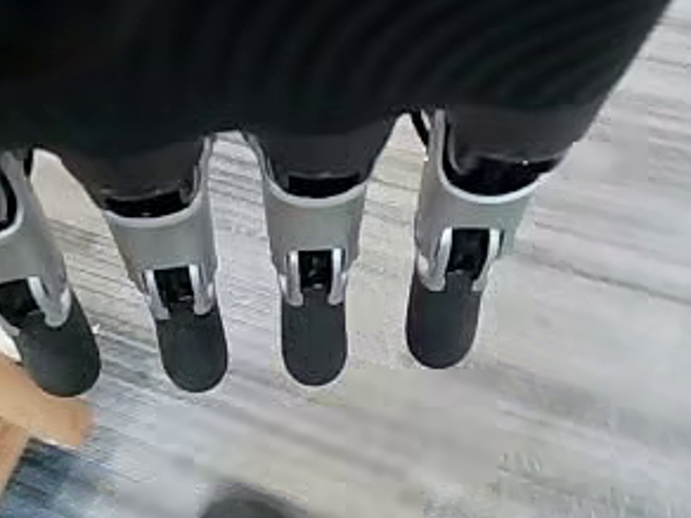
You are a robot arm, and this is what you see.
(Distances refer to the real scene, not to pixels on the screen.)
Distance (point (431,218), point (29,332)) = 80 mm
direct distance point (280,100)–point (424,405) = 523 mm
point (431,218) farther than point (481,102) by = 58 mm
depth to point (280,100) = 73 mm
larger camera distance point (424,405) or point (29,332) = point (424,405)
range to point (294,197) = 134 mm
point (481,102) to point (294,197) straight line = 59 mm
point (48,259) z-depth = 131 mm
